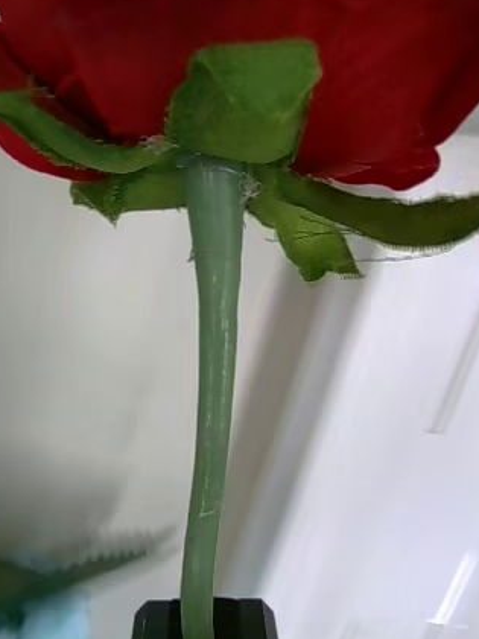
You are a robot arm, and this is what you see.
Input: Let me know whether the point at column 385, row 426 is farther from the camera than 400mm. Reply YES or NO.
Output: NO.
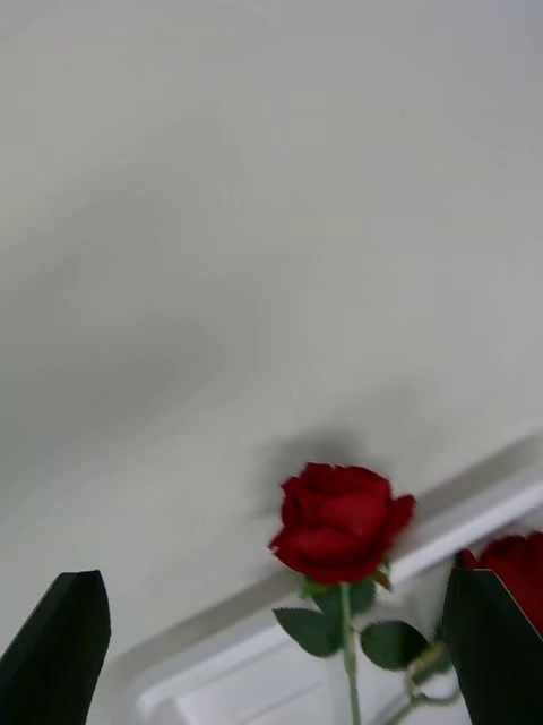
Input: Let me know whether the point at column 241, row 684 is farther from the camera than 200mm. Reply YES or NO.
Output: YES.
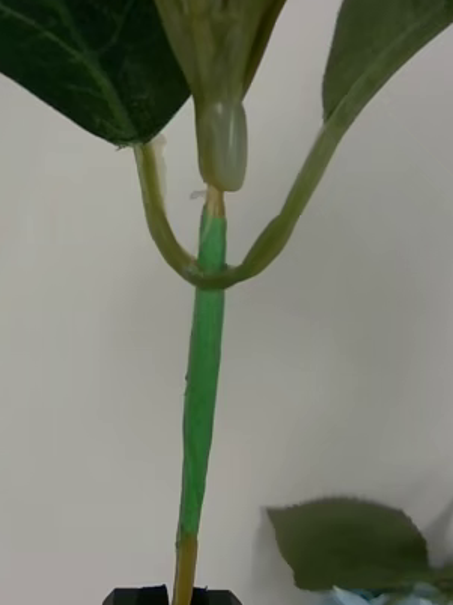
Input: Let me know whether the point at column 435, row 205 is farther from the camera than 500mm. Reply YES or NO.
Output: NO.
